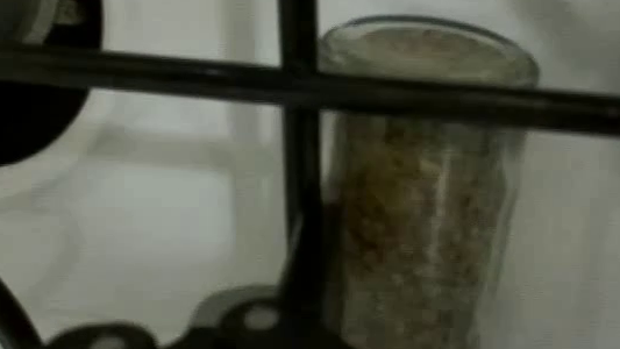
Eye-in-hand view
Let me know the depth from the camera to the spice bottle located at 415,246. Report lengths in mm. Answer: Close to 162 millimeters.
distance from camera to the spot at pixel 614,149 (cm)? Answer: That's 18.2 centimeters.
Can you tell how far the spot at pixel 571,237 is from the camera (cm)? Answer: It's roughly 19.4 centimeters from the lens.
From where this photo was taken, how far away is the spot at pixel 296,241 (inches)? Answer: It's 5.6 inches away.
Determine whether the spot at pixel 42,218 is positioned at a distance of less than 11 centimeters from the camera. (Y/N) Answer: N.
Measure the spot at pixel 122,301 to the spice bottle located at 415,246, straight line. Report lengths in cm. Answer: Roughly 10.8 centimeters in a straight line.
